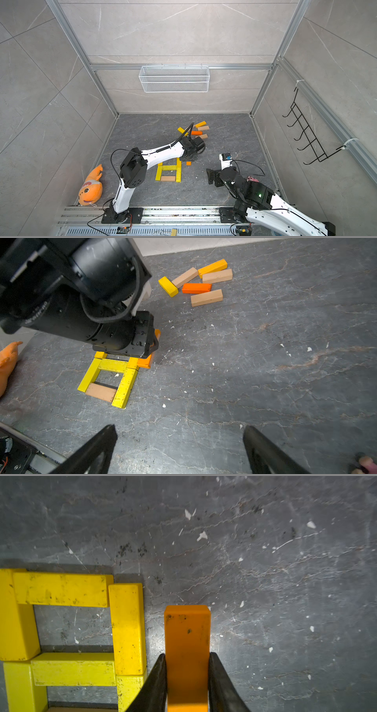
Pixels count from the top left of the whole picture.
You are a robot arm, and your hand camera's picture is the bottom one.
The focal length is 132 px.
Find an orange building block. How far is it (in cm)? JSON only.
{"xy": [187, 637], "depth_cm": 7.9}
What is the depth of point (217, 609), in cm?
14.4
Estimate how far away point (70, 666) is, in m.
0.14
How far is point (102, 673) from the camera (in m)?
0.14
